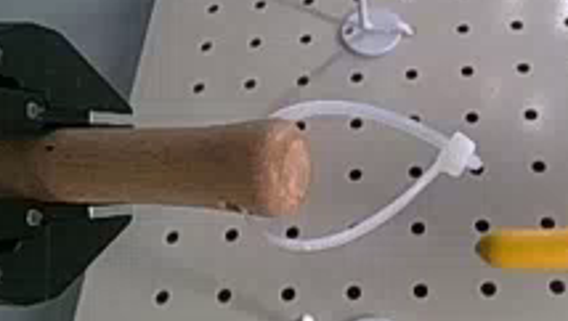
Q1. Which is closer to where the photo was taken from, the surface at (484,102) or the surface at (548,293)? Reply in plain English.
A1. Checking the surface at (484,102) against the surface at (548,293), the one with less depth is the surface at (548,293).

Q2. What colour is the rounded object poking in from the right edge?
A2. Yellow

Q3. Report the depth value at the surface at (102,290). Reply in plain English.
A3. The camera sees the surface at (102,290) at a depth of 27.6 centimeters.

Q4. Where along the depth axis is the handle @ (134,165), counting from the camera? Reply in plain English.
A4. In this image, the depth of the handle @ (134,165) is roughly 11.2 centimeters.

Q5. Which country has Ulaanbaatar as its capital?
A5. Ulaanbaatar is the capital of Mongolia.

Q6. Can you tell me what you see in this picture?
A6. My gripper is holding a round wooden rod in front of a pale board dotted with holes, with a looped white zip tie by the rod's end, a white plastic piece at the top and part of a yellow object at the right.

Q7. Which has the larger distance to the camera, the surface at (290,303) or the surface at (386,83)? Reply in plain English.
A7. Measured from the camera, the farther of the surface at (290,303) and the surface at (386,83) is the surface at (386,83).

